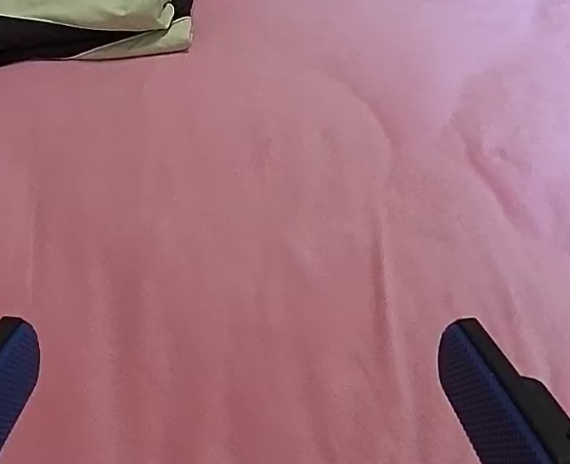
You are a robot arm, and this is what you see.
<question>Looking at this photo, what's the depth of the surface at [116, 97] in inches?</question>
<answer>19.4</answer>
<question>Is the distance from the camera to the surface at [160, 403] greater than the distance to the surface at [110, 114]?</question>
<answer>No</answer>
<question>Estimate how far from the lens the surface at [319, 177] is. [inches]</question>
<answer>17.9</answer>
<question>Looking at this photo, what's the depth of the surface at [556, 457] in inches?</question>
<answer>2.8</answer>
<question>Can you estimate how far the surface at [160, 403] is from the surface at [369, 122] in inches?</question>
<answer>13.2</answer>
